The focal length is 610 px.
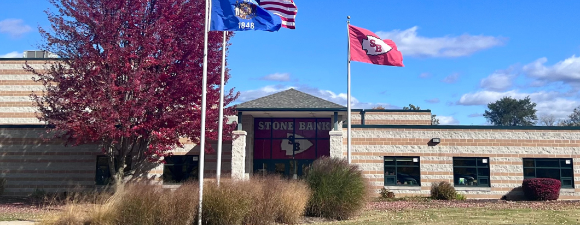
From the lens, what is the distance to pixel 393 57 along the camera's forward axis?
85.1 ft

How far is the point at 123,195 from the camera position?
50.7 feet

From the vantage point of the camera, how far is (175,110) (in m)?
24.8

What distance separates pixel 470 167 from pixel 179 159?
14.7 meters

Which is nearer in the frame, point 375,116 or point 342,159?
point 342,159

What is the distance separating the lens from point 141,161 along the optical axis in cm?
2696

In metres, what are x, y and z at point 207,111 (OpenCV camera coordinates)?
(-3.40, -0.07, 25.27)

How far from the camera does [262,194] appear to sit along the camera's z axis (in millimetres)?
16751

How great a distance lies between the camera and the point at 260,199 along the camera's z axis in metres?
16.6

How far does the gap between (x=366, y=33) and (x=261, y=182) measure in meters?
10.7

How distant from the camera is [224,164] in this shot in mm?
31394

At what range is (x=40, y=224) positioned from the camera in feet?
49.8

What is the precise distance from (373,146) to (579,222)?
13.5 m

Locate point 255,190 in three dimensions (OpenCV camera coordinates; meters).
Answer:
(-0.92, 2.11, 16.74)

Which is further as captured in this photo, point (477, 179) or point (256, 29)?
point (477, 179)

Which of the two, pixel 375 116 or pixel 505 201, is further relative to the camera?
pixel 375 116

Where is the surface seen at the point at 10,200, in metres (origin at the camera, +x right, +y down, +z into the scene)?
(-12.64, 3.96, 28.46)

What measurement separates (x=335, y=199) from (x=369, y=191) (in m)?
1.90

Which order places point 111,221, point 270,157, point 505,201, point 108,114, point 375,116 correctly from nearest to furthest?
point 111,221, point 108,114, point 505,201, point 270,157, point 375,116

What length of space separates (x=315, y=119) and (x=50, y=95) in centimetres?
1446

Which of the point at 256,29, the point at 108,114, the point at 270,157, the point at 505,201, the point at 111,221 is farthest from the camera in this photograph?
the point at 270,157

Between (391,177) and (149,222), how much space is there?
685 inches

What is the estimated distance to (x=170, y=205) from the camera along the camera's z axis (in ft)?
50.9
